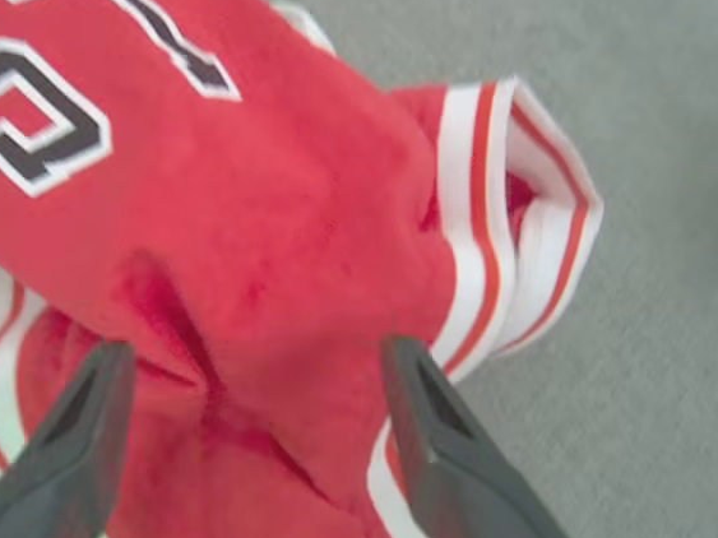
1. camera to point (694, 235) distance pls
27.1 cm
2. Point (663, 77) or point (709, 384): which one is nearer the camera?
point (709, 384)
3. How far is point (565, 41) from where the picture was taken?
27.8 cm
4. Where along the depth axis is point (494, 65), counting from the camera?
25.9 cm
